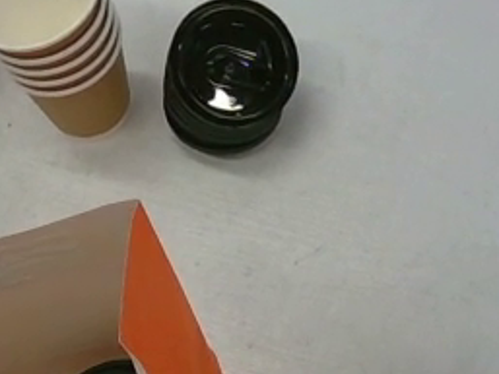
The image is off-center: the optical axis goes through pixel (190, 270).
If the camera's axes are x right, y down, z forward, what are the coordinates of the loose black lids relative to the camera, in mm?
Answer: (29, -134, 523)
